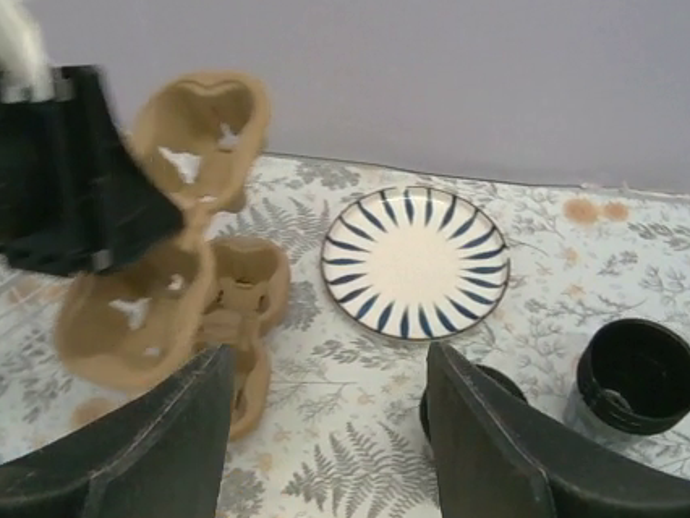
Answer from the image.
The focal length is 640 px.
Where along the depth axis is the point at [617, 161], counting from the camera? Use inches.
~29.5 inches

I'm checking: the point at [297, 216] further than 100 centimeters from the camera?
no

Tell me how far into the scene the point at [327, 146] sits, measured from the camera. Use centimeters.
~81.1 centimeters

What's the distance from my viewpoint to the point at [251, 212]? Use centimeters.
~76.0 centimeters

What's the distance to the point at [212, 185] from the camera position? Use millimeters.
~435 millimeters

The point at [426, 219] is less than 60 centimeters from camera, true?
no

